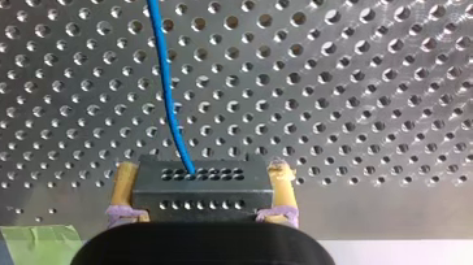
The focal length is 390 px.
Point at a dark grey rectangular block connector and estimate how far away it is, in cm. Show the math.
Pixel: (202, 194)
Edge pixels: (133, 189), (270, 189)
Apparent size = 270 − 133 = 137 px
Physical size ≈ 3.8 cm
Depth = focal length × physical size / apparent size = 390 × 3.8 / 137 = 10.8 cm
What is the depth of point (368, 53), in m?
0.244
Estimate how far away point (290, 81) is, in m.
0.259
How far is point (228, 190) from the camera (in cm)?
10.7
